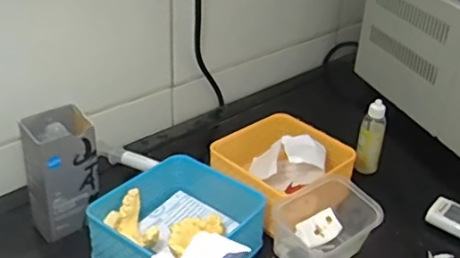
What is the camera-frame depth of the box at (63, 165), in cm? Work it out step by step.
Edges: (53, 108), (72, 233)
Real size across the view ≈ 13.2 cm
Size in the image = √((72 − 53)² + (233 − 108)²) = 126 px
Focal length ≈ 530 px
Distance = focal length × real size / size in the image = 530 × 13.2 / 126 = 55.5 cm
